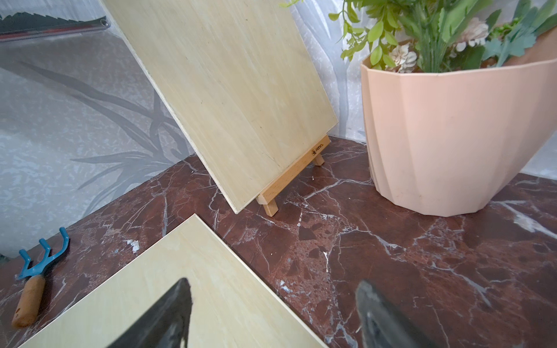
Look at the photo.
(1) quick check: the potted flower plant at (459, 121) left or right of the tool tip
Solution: right
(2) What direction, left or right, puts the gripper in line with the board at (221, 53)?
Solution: left
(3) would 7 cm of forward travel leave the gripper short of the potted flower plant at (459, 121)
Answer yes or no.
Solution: yes
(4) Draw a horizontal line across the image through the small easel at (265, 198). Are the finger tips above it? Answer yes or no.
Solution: no
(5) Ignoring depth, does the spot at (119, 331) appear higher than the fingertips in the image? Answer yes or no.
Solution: no
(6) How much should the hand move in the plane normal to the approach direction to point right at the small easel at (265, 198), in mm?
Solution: 12 mm to the left, 75 mm down
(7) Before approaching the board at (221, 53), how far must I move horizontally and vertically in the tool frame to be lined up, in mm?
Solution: 78 mm to the left, 109 mm up
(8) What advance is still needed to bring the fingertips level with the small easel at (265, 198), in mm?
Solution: approx. 190 mm
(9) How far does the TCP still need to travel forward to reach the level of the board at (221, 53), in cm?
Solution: approx. 27.2 cm
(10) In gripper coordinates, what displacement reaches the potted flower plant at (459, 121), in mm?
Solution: 172 mm to the right, 49 mm up, 122 mm forward
